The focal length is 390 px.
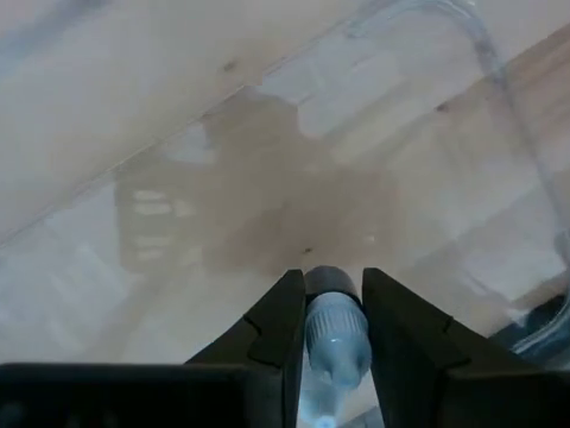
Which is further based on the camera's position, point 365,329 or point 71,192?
point 71,192

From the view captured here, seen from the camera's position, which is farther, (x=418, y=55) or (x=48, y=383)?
(x=418, y=55)

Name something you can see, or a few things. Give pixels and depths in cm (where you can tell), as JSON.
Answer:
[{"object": "clear bin", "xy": [519, 155]}, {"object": "tiny bottle", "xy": [330, 333], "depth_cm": 8.2}]

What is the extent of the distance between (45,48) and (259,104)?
0.226 ft

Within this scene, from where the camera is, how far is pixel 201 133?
0.129 m

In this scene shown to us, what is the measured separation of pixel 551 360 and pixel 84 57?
0.210 metres

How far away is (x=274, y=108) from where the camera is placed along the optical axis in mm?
129

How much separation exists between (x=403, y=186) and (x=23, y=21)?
0.442 ft

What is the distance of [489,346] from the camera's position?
0.200ft

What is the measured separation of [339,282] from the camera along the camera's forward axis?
9.9cm

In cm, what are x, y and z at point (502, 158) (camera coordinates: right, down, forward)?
(8.0, -2.0, 14.1)

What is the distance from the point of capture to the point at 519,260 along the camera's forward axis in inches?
5.92

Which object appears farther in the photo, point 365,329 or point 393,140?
point 393,140

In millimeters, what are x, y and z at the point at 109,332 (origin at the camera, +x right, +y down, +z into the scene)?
(-64, 43, 140)

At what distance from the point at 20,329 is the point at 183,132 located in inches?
3.65

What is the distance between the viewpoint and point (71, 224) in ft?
0.430

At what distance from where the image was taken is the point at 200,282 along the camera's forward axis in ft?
0.458

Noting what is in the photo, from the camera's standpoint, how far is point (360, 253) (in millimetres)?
143
